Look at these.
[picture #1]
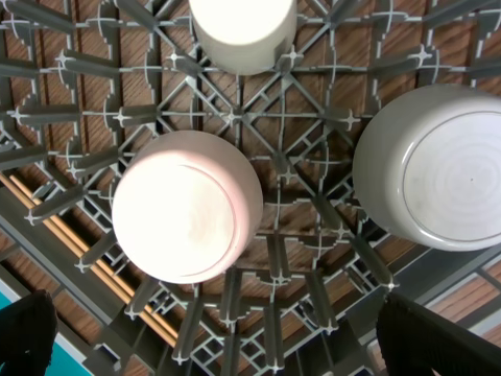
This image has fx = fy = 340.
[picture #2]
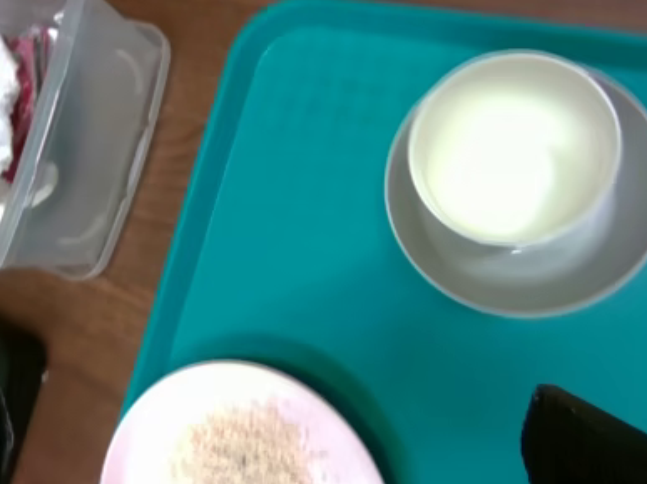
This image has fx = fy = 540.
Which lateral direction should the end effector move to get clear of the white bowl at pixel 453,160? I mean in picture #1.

Left.

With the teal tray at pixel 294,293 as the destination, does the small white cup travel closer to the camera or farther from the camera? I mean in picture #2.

Farther.

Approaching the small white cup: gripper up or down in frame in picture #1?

Up.

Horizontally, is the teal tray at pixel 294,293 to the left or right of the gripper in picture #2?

Right.

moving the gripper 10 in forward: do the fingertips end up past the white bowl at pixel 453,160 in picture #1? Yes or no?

Yes.

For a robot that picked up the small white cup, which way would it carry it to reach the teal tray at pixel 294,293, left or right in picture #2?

Left.

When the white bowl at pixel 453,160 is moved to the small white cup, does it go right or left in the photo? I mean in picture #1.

Left.

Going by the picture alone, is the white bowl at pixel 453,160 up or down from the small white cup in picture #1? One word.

Down.

